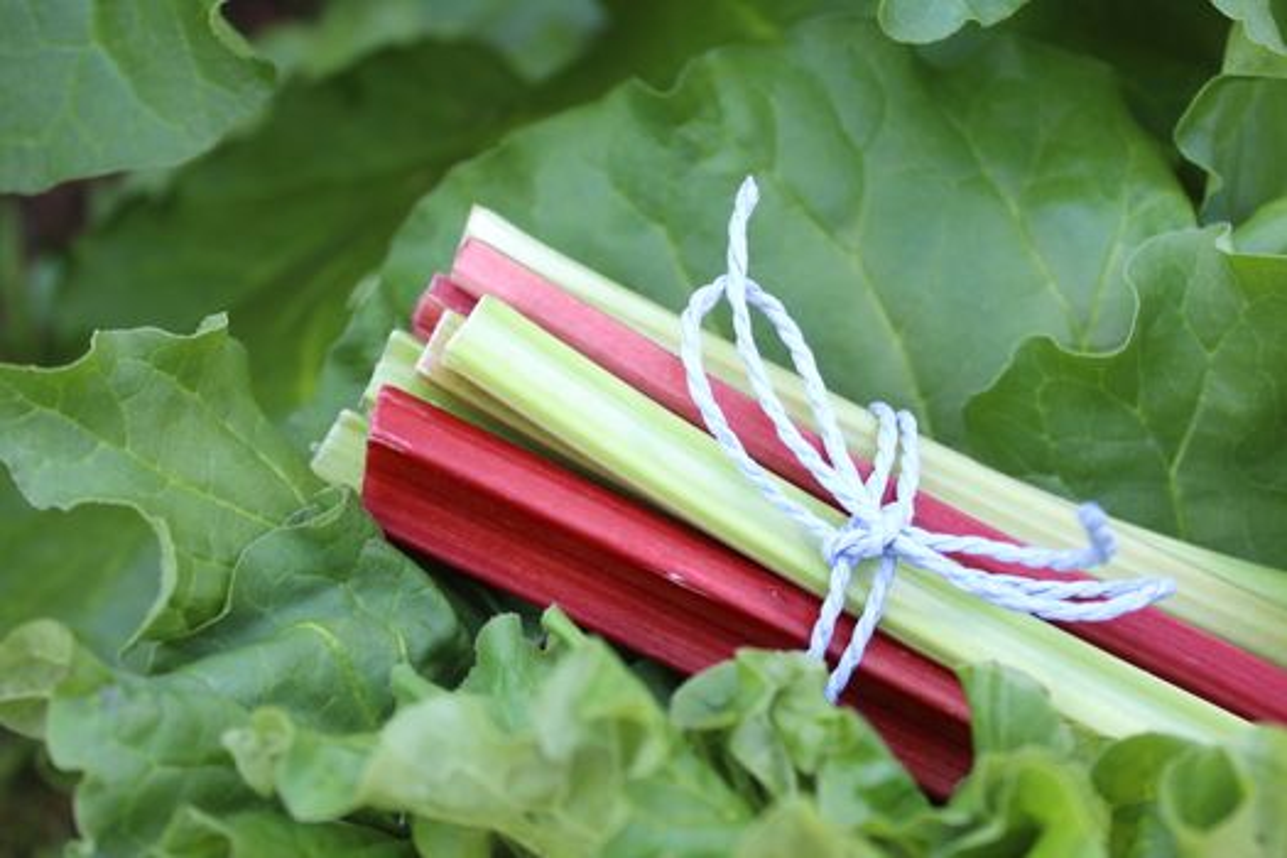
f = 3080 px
How wide must the gripper open to fit around the red rhubarb stalk located at (628, 569)? I need it in cm. Format: JSON
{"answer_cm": 3.1}

Estimate the camera's range to the knotted string located at (866, 496). I need it in cm. Format: JSON
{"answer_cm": 72.8}

Give the depth of the red rhubarb stalk located at (628, 569) relative to the camera. I need it in cm. Format: JSON
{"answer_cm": 74.0}

